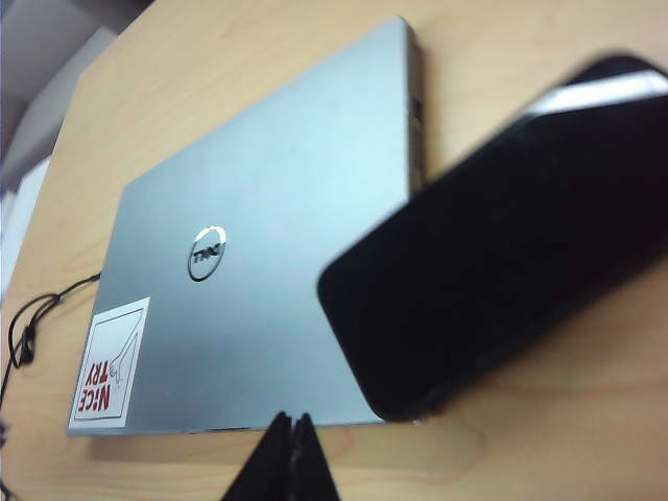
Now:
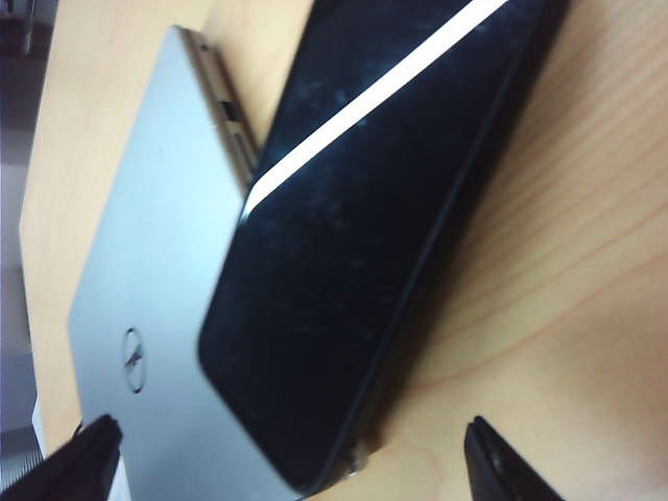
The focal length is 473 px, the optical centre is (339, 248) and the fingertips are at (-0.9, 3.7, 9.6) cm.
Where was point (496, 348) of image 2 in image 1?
[581, 384]
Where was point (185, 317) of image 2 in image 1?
[292, 245]
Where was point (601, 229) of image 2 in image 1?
out of view
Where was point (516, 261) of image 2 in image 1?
[629, 333]
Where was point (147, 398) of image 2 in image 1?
[210, 289]
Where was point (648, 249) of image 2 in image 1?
out of view
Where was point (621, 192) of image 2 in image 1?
out of view
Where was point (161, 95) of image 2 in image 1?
[357, 62]
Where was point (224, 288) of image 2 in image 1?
[369, 244]
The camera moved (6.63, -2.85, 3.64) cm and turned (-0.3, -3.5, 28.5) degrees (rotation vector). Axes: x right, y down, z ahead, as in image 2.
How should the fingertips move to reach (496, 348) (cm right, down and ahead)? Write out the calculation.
Same point in image 1: (581, 384)
Lens distortion: small
With the camera's turn undone = (581, 384) rotated by (0.3, 3.5, -28.5) degrees = (654, 243)
Shift in x = 654 − 496 = 158 px
Pixels from centre = 654 − 339 = 315 px
Depth = (focal length × move right − pixels from centre × move ahead) ÷ shift = (473 × 6.63 − 315 × 3.64) ÷ 158 = (3135.99 − 1146.6) ÷ 158 = 1989.39 ÷ 158 = 12.6 cm
Right of the camera = (x − centre x) × depth ÷ focal length = (496 − 339) × 12.6 ÷ 473 = 4.2 cm
Down from the camera = (y − centre y) × depth ÷ focal length = (348 − 248) × 12.6 ÷ 473 = 2.7 cm
Offset = (right, down, depth) − fingertips = (4.2, 2.7, 12.6) − (-0.9, 3.7, 9.6) = (5.1, -1.0, 3.0) cm
Between the fingers? no
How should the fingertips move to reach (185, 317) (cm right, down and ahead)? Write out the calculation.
Same point in image 1: (292, 245)
Lens distortion: small
With the camera's turn undone = (292, 245) rotated by (0.3, 3.5, -28.5) degrees = (324, 258)
Shift in x = 324 − 185 = 139 px
Pixels from centre = 324 − 339 = -15 px
Depth = (focal length × move right − pixels from centre × move ahead) ÷ shift = (473 × 6.63 − (-15) × 3.64) ÷ 139 = (3135.99 − (-54.6)) ÷ 139 = 3190.59 ÷ 139 = 23.0 cm
Right of the camera = (x − centre x) × depth ÷ focal length = (185 − 339) × 23.0 ÷ 473 = -7.5 cm
Down from the camera = (y − centre y) × depth ÷ focal length = (317 − 248) × 23.0 ÷ 473 = 3.4 cm
Offset = (right, down, depth) − fingertips = (-7.5, 3.4, 23.0) − (-0.9, 3.7, 9.6) = (-6.6, -0.3, 13.4) cm
Between the fingers? no
